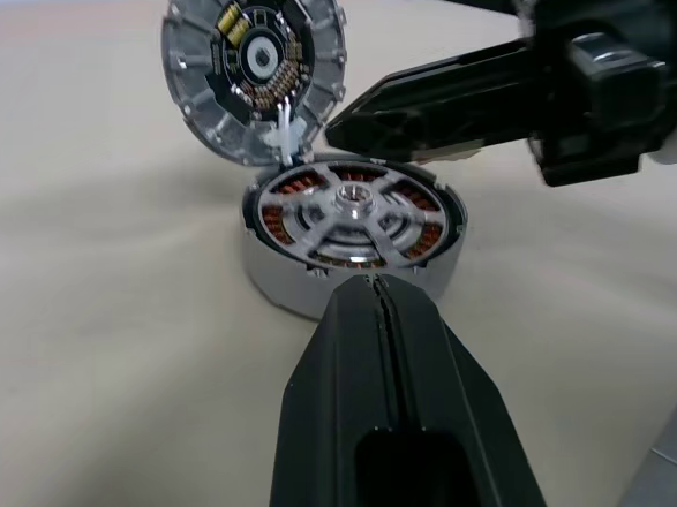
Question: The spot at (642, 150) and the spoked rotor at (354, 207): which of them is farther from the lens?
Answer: The spoked rotor at (354, 207) is further away.

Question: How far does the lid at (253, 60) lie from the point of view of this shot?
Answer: Depth: 19.4 centimetres.

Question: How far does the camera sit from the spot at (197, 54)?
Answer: 17.3 centimetres, roughly.

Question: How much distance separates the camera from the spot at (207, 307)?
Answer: Estimated at 17.9 centimetres.

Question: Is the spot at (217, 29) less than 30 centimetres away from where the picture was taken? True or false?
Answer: true

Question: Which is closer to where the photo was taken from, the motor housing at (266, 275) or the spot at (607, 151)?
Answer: The spot at (607, 151) is the nearer one.

